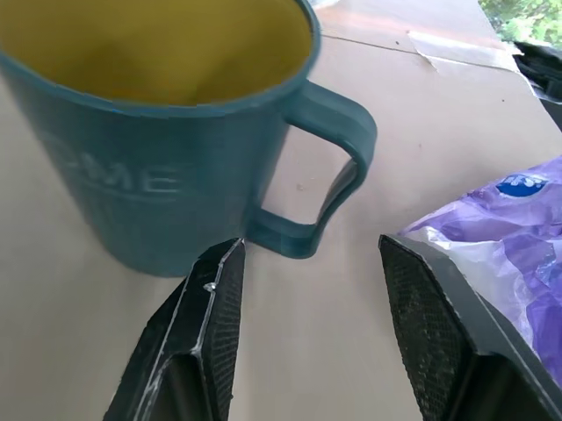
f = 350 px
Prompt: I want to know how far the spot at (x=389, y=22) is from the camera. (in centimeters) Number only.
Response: 31.0

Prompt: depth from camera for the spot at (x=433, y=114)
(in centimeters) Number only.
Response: 24.7

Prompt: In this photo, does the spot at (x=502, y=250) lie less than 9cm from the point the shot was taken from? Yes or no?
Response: no

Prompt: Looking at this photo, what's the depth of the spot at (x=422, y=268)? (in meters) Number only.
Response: 0.073

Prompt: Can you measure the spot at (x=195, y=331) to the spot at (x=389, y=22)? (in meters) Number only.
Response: 0.335

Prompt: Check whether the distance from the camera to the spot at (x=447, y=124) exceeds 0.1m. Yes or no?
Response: yes

